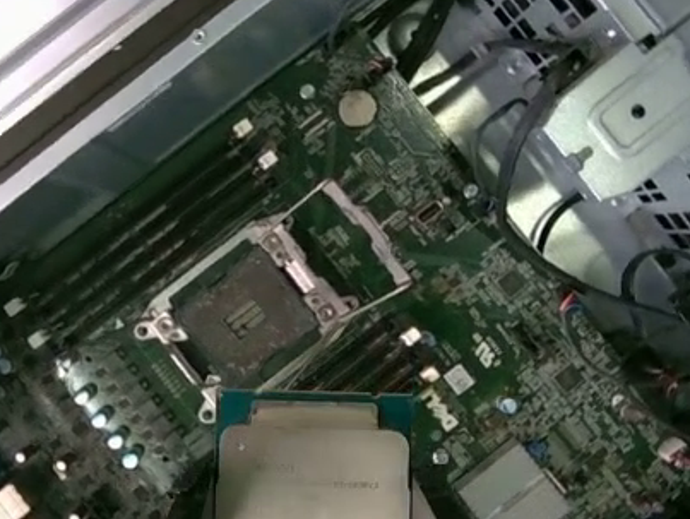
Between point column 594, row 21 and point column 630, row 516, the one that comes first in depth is point column 594, row 21.
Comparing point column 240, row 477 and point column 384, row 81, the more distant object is point column 384, row 81.
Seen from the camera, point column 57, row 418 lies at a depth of 347 millimeters.
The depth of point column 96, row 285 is 346 millimeters.
